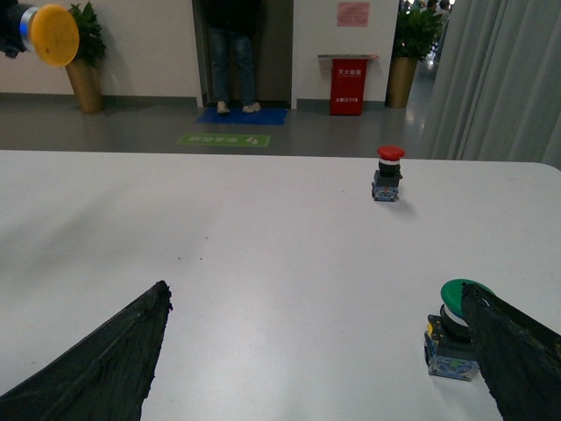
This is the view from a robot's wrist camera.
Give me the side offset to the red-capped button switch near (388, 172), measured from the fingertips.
right by 141 millimetres
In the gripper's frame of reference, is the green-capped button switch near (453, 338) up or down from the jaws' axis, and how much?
down by 131 millimetres
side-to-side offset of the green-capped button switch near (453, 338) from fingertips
right by 115 millimetres
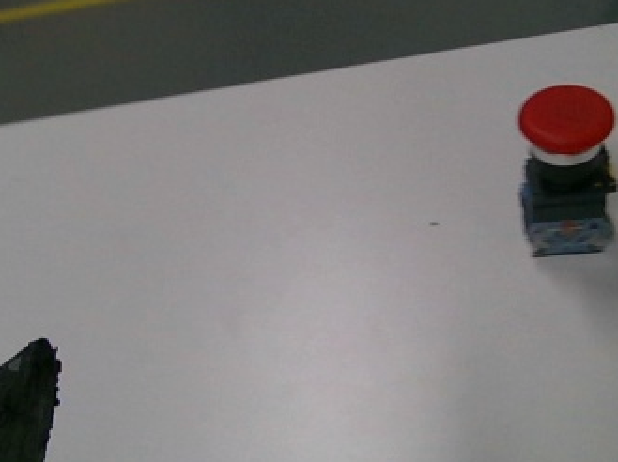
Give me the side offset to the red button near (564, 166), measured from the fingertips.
right by 99 millimetres
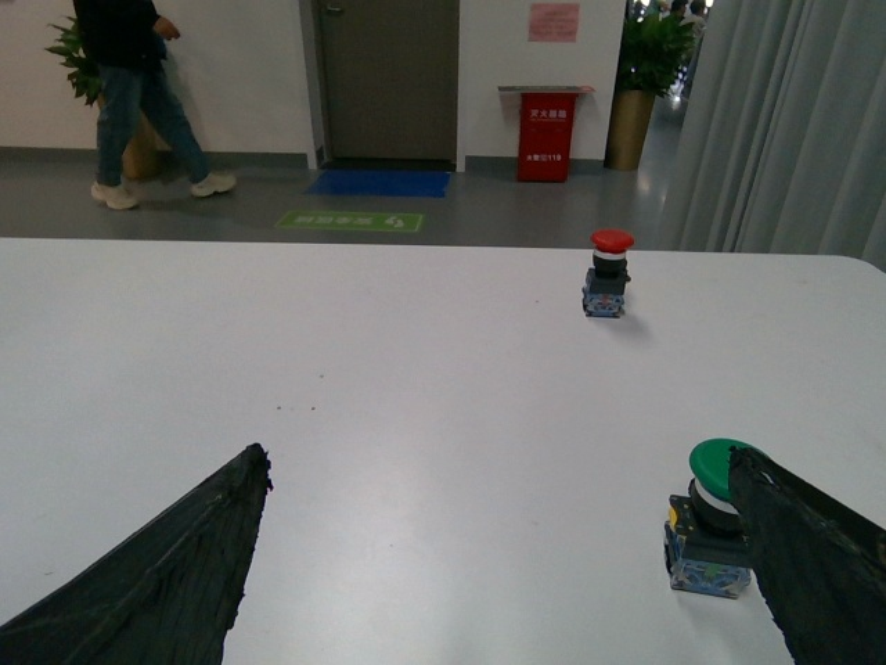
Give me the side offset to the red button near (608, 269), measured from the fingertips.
right by 136 millimetres
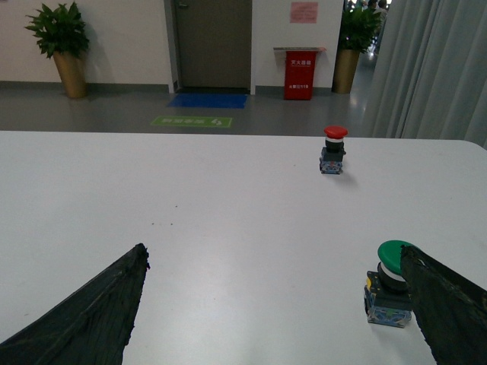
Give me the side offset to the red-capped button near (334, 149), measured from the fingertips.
right by 137 millimetres
